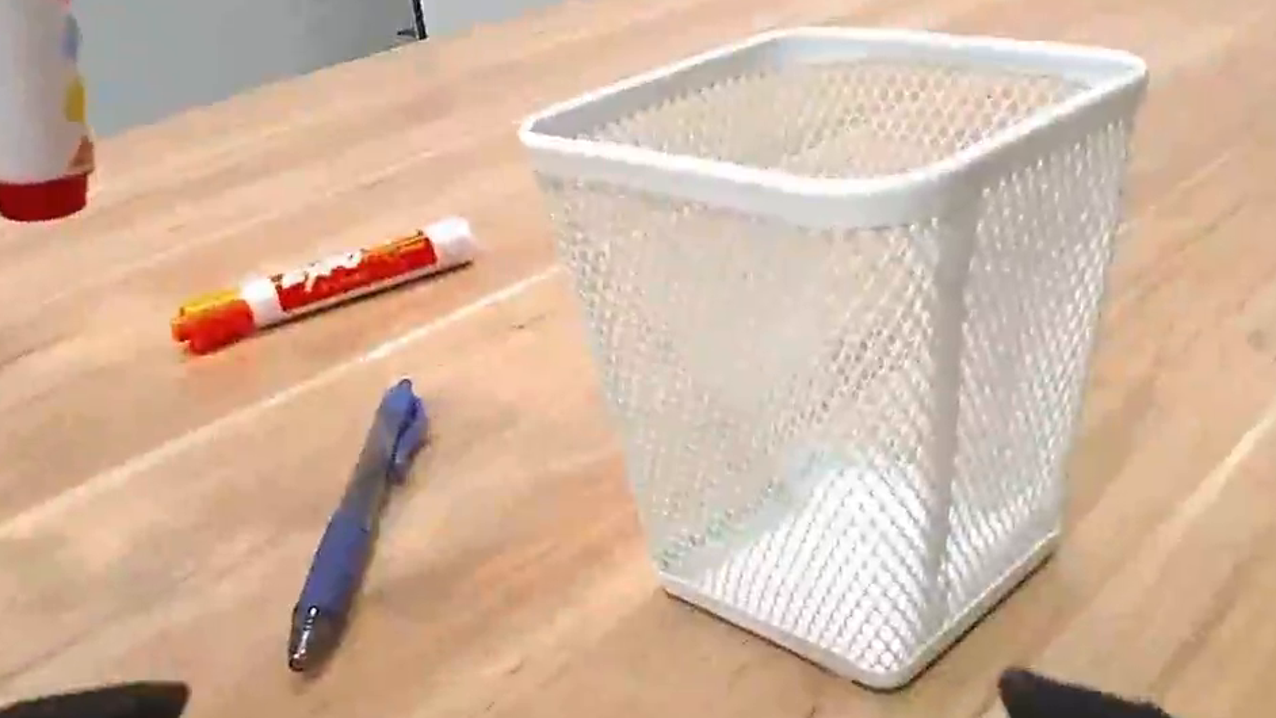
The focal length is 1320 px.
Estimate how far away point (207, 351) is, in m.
0.481
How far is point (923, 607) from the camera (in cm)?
25.1
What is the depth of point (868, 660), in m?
0.255
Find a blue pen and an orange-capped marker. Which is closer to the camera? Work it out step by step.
Blue pen: pixel (343, 550), depth ≈ 31.9 cm
Orange-capped marker: pixel (271, 298), depth ≈ 48.6 cm
Depths: 31.9 < 48.6
Answer: blue pen
